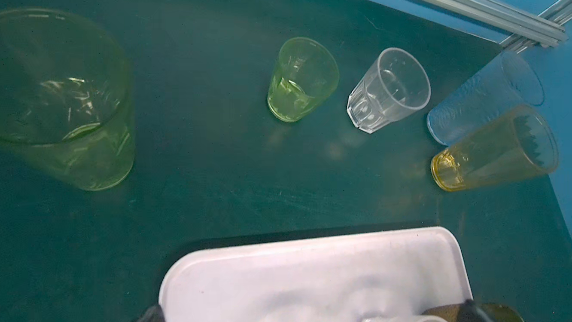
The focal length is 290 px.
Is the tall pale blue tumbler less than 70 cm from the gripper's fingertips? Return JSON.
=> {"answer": true}
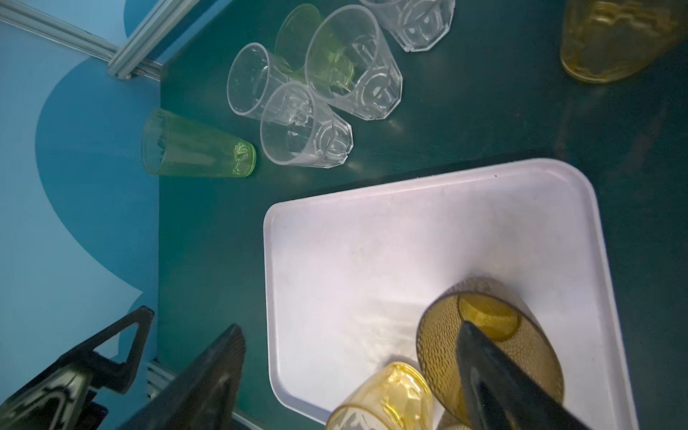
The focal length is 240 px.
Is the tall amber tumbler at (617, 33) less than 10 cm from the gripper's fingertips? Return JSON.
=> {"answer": false}
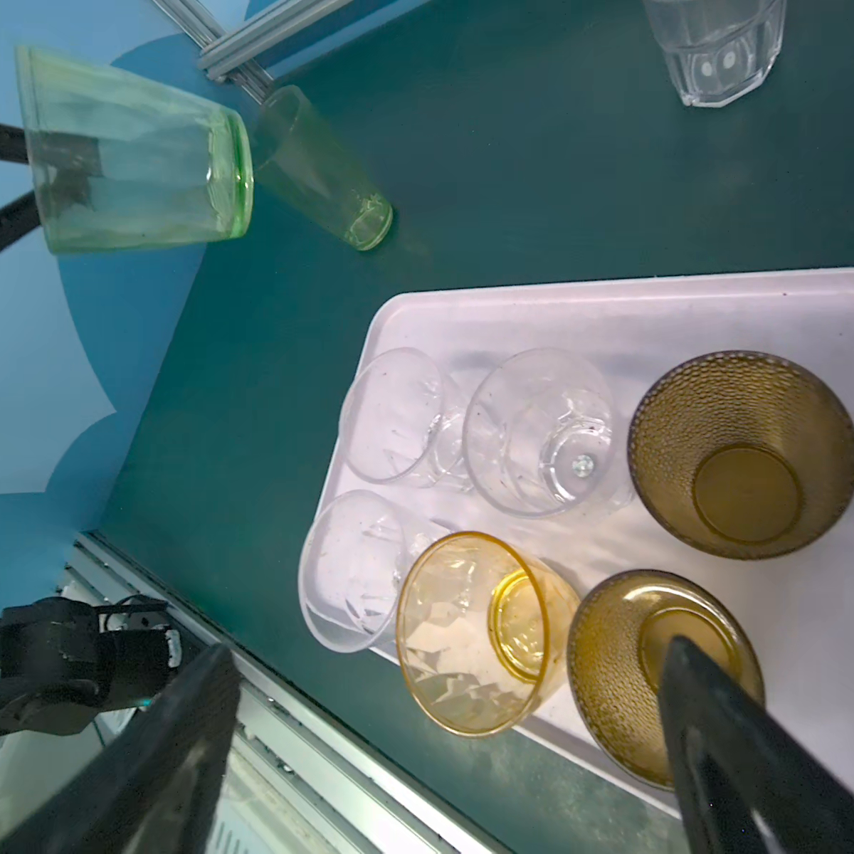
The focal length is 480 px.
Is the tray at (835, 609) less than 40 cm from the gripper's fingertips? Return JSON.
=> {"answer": true}
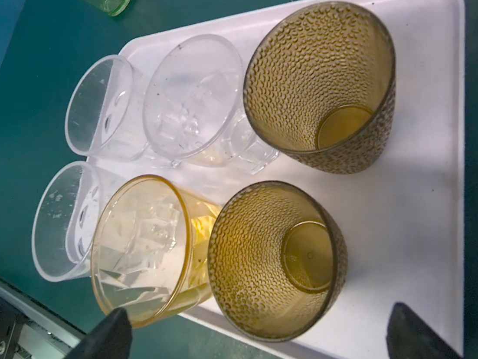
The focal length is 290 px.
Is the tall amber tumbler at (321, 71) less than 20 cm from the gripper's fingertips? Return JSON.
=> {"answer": true}
